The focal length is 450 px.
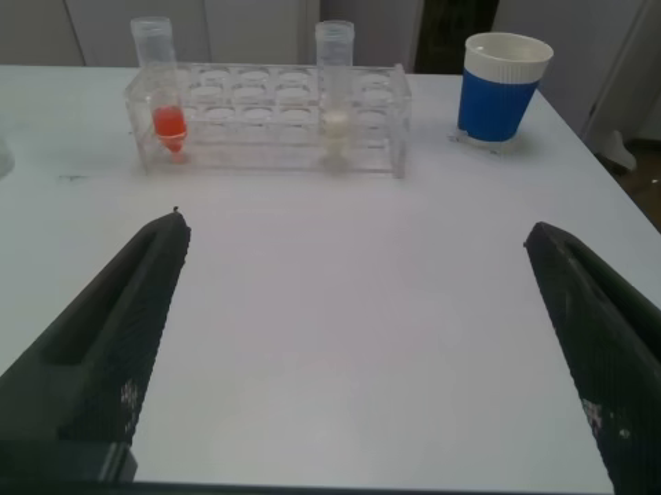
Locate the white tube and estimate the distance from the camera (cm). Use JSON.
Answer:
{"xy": [333, 95], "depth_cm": 37.5}

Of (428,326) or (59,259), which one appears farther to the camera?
(59,259)

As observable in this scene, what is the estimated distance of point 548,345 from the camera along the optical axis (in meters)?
0.28

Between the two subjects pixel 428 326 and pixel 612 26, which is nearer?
pixel 428 326

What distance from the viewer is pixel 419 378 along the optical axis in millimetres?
260

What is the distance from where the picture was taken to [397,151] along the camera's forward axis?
397mm

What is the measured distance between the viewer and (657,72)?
5.181 feet

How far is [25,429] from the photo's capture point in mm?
64

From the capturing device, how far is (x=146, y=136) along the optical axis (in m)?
0.40

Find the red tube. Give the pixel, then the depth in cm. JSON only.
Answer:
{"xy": [160, 95], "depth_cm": 37.8}

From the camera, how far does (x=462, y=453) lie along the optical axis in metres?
0.23

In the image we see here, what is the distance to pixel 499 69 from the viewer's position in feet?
1.30

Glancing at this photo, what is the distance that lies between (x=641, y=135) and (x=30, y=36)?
7.162 ft

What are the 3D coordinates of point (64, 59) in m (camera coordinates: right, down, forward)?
(-0.801, -0.565, 1.321)

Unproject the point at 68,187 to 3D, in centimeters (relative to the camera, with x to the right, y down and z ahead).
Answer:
(-23.1, -5.3, 38.6)

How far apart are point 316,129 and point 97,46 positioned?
4.105 ft

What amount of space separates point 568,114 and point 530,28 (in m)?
0.32

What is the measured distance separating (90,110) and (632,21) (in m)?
1.50

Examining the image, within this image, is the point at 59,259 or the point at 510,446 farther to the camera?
the point at 59,259
